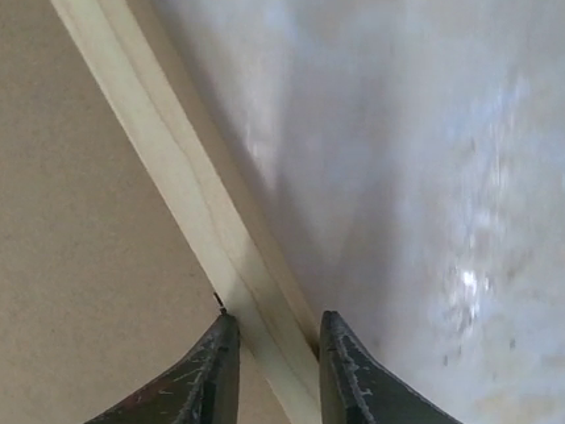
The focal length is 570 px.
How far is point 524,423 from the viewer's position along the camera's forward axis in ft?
0.508

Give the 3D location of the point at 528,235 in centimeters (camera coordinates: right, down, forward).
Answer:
(6.1, 0.6, 13.8)

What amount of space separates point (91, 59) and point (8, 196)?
0.051m

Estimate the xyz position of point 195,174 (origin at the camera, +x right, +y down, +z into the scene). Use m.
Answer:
(-0.020, -0.008, 0.133)

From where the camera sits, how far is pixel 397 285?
0.148 metres

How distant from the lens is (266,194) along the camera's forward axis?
0.145m

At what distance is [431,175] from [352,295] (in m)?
0.038

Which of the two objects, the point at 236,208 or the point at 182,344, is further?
the point at 182,344

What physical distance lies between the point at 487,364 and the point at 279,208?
71 mm

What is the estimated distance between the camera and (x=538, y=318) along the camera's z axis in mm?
145

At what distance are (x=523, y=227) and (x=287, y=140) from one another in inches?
2.42

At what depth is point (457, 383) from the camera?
154 millimetres

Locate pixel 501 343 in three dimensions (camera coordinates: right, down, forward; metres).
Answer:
(0.058, 0.035, 0.148)

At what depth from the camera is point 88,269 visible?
0.517ft

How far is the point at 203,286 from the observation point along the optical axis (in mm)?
154

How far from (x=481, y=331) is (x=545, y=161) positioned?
0.047 meters

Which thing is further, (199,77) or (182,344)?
(182,344)

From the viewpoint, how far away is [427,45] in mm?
129

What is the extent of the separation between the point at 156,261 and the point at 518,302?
9.6 cm

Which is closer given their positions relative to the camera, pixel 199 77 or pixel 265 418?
pixel 199 77

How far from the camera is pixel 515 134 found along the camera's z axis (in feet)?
0.433
